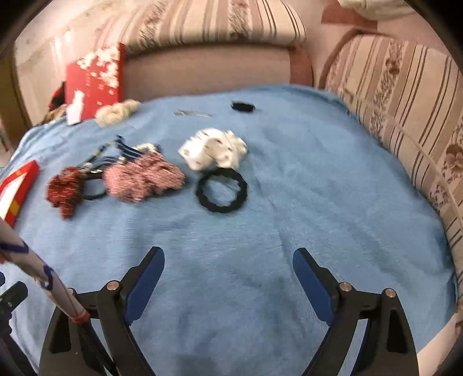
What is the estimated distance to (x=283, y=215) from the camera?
183 millimetres

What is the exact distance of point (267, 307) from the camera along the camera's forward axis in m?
0.123

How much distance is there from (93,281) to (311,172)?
29.6 cm

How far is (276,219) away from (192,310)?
0.121m

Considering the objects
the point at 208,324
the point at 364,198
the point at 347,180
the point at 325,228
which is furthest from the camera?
the point at 347,180

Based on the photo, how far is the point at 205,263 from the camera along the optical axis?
0.152 metres

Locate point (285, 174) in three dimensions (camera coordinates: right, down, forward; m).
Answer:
(0.073, -0.032, 0.222)

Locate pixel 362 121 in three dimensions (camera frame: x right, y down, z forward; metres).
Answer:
(0.379, -0.222, 0.364)

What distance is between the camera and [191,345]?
4.03 inches

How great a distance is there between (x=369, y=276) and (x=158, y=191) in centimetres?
25.8

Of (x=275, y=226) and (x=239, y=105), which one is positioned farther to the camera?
(x=239, y=105)

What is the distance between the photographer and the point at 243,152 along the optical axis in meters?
0.239

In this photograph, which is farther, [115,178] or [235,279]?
[115,178]

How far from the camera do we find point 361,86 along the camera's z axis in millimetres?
322

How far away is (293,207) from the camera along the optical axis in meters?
0.190

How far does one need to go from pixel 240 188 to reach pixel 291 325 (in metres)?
0.146

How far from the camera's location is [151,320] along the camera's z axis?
113 mm
